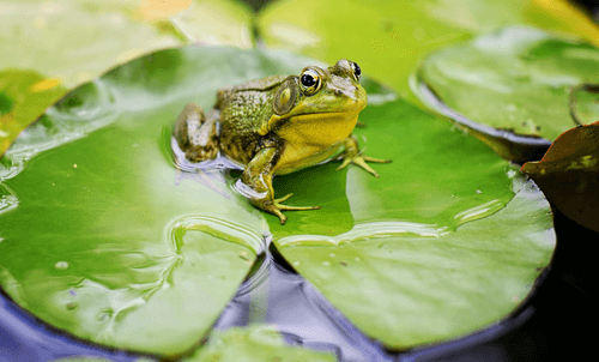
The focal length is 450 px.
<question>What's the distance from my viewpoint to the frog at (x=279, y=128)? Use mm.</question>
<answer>153 millimeters or so.</answer>
